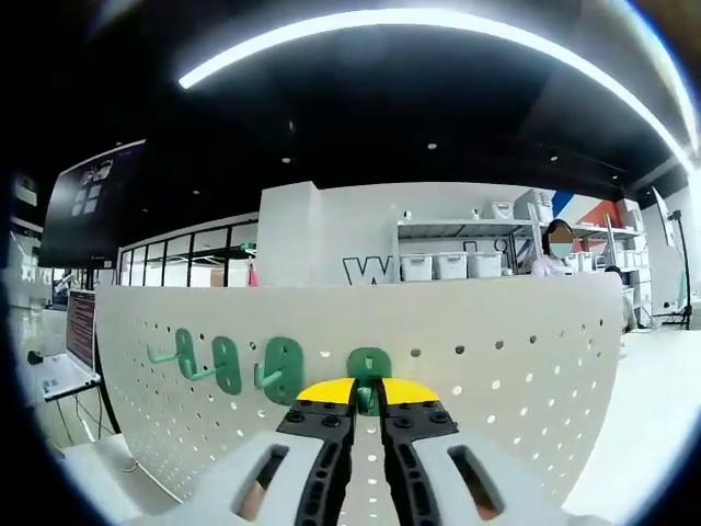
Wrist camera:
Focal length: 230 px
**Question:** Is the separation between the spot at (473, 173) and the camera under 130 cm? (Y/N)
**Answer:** N

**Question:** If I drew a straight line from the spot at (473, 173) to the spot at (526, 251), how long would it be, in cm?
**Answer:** 119.7 cm

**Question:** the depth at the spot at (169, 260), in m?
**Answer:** 3.680 m

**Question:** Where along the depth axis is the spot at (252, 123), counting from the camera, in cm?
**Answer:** 177.9 cm

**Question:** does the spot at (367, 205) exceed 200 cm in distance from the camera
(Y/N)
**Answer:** Y

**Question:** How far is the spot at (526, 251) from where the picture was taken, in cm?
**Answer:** 238.9 cm

